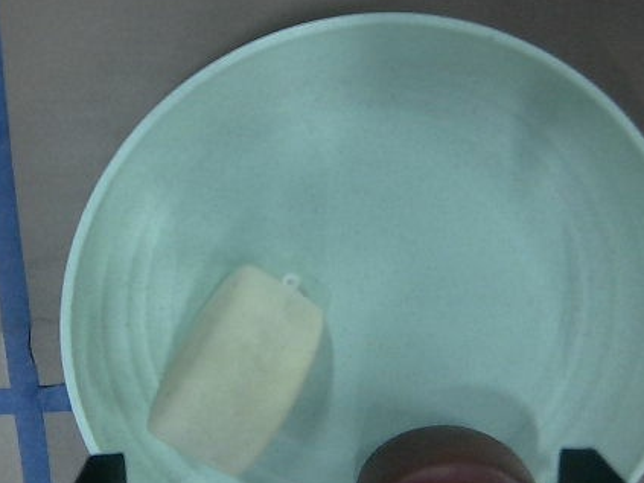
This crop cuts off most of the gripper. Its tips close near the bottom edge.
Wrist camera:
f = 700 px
Quick one: lateral offset from the jaws to the plate at (477, 218)?
5.3 centimetres to the right.
In the tool frame, what's the up-or-down component of the offset to the plate at (477, 218) from the tool axis?
4.8 centimetres up.
How much farther forward along the gripper's pointing direction is the plate at (477, 218) than the fingertips?
8.1 centimetres.
